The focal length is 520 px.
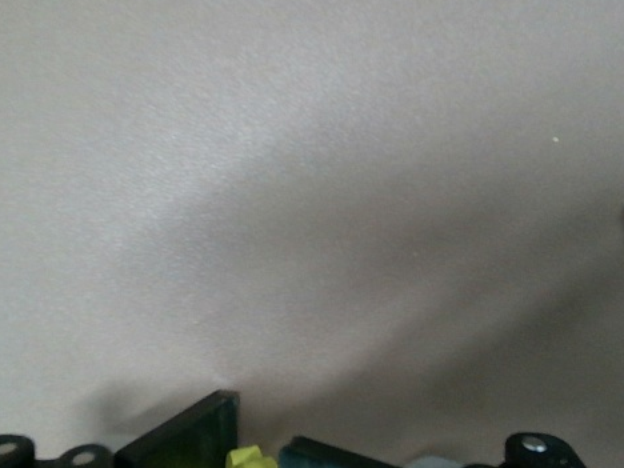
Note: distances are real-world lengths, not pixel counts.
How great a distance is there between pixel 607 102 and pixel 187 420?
0.137m

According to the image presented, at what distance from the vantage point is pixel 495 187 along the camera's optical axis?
0.464 feet

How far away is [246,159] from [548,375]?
102 millimetres

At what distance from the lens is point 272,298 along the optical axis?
14.6 centimetres

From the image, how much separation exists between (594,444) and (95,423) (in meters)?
0.141

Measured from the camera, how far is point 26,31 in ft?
0.466

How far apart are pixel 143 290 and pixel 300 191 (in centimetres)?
5.3

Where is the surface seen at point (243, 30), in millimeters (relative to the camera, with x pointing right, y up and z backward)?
(-19, 57, -140)

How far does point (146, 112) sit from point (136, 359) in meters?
0.071

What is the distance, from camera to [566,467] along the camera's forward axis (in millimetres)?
100

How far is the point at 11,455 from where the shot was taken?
0.335ft

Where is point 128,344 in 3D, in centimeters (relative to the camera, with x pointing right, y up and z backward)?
(-5.3, -3.2, -14.9)

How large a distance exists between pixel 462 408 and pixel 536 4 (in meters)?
0.111

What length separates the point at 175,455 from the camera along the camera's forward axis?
11.9 cm

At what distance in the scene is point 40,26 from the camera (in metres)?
0.142

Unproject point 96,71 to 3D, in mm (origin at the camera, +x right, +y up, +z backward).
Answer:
(-62, 46, -142)

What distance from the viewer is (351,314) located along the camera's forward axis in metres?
0.146

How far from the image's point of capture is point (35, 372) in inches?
5.94
